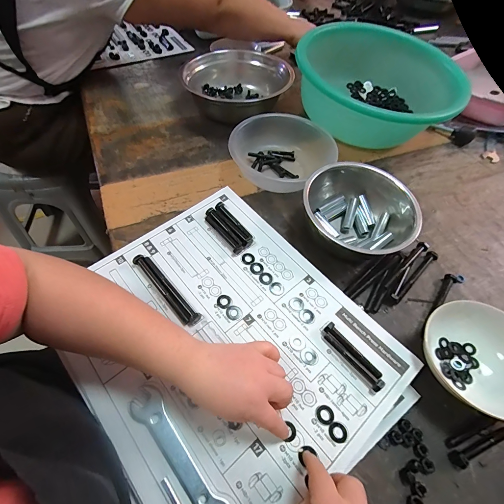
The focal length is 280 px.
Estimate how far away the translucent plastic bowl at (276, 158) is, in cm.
53.6
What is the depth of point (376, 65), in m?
0.561
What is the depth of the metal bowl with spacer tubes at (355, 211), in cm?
45.6
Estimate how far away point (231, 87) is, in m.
0.602
